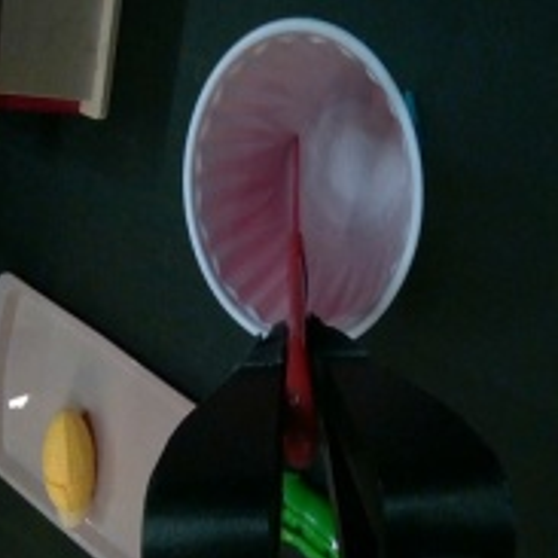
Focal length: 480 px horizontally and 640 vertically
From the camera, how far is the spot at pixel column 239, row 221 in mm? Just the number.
233
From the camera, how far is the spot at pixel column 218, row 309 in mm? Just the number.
334
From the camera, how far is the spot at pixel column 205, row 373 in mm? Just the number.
344
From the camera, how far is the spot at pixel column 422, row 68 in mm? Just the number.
267
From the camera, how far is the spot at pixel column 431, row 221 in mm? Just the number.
277
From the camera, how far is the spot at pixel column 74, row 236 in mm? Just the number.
366
